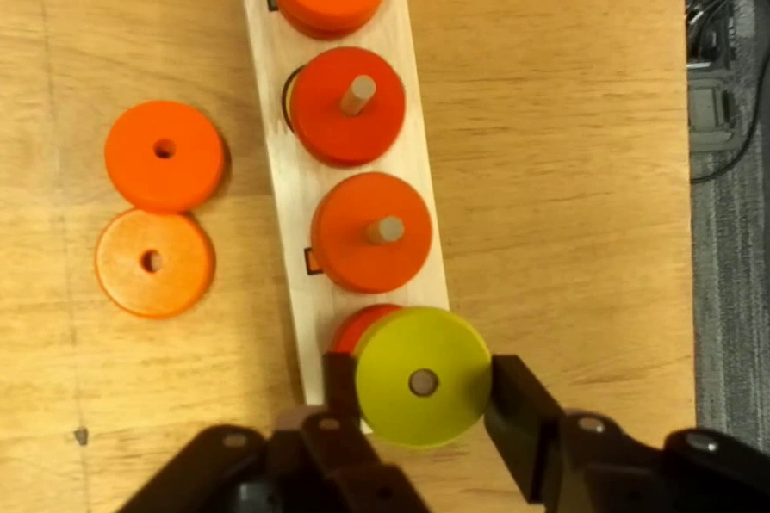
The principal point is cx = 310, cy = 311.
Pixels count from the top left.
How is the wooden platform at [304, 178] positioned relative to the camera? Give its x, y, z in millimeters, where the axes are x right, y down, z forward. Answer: [-2, -44, 206]
